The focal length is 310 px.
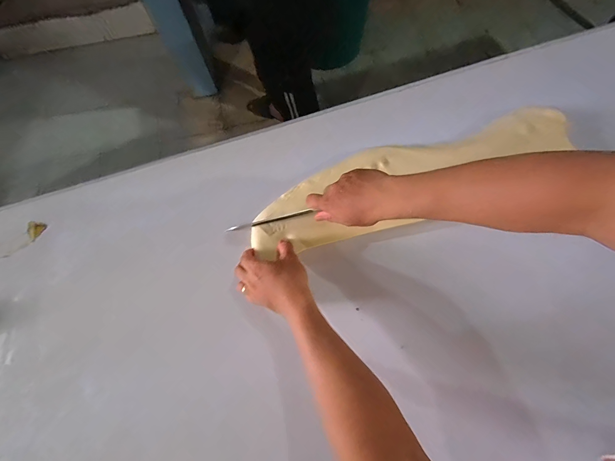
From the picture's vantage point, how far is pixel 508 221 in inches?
13.37

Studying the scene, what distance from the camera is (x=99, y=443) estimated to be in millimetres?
479

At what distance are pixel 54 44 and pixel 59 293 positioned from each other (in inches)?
91.34

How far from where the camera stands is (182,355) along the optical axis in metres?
0.690

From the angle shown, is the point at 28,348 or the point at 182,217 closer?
the point at 28,348

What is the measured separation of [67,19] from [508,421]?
9.621ft

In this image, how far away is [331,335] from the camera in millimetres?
408

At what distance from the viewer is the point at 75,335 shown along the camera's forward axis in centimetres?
57.8

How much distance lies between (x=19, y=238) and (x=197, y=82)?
1360 millimetres

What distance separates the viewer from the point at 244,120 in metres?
1.723

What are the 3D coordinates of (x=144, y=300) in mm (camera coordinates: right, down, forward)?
(-377, 163, 714)

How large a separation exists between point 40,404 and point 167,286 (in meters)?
0.316

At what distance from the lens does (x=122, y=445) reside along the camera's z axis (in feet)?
1.603

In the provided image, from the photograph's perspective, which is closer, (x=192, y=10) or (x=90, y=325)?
(x=90, y=325)

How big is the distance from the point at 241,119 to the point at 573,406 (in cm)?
172.6

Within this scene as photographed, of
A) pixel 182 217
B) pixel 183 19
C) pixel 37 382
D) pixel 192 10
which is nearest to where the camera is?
pixel 37 382

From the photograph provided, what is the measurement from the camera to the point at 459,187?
35.8 cm

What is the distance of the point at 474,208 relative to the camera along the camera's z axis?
0.356 meters

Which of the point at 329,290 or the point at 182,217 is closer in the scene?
the point at 329,290

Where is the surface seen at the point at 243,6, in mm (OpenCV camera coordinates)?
(-334, -1173, 1614)

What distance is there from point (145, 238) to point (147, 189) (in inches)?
4.79

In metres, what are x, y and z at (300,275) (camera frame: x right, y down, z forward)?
(-0.010, 0.067, 0.458)

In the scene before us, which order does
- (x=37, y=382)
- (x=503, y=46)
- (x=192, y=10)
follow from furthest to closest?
(x=503, y=46)
(x=192, y=10)
(x=37, y=382)
